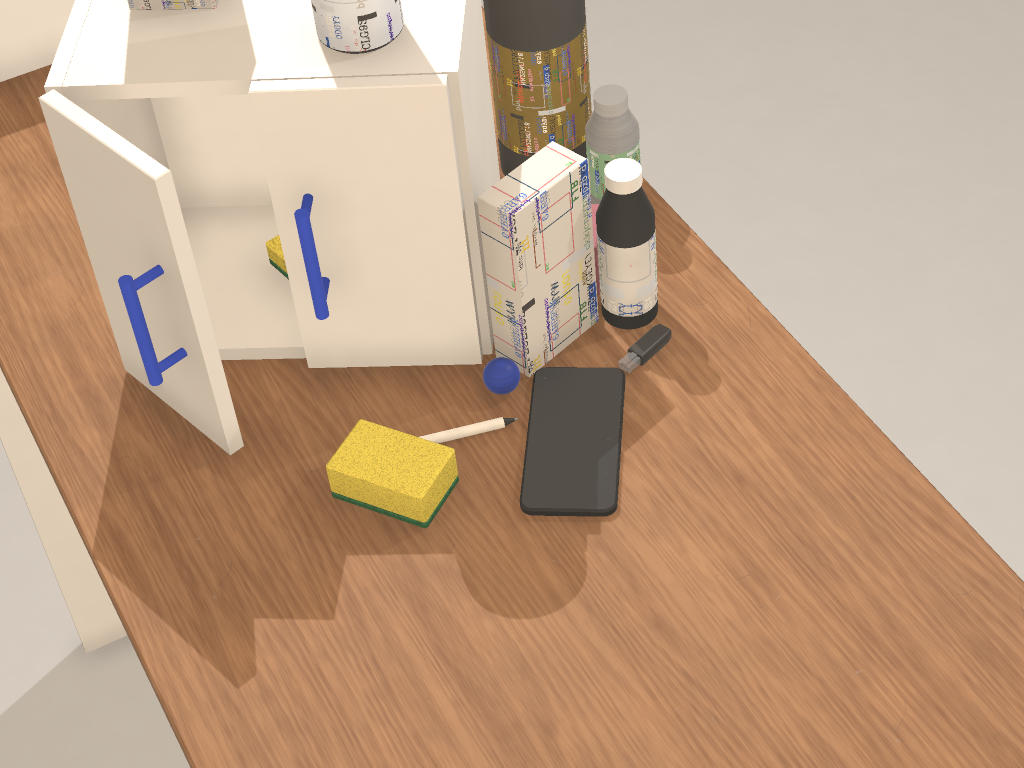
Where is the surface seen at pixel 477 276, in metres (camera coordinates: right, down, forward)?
(-0.028, -0.087, 1.534)

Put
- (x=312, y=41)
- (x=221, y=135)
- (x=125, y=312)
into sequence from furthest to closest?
(x=221, y=135)
(x=125, y=312)
(x=312, y=41)

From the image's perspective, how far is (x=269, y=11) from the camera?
1464 mm

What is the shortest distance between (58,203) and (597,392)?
57.9cm

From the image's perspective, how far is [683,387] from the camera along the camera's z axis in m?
1.552

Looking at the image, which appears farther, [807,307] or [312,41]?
[807,307]

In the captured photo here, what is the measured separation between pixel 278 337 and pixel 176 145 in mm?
215

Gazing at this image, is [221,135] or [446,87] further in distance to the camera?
[221,135]

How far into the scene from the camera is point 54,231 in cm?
175.6

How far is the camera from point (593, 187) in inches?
66.92

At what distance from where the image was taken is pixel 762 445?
1.501m

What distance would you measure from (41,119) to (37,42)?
0.095 m

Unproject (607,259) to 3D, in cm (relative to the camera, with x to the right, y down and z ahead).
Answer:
(7.8, -10.2, 155.7)

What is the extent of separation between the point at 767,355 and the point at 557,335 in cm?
17.5

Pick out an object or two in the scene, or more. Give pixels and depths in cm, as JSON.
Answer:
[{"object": "ball", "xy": [501, 375], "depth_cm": 154.1}, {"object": "pen", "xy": [469, 430], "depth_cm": 152.7}]

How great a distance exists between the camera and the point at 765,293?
2903mm

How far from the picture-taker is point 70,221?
1.764 metres

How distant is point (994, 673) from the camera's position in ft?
4.375
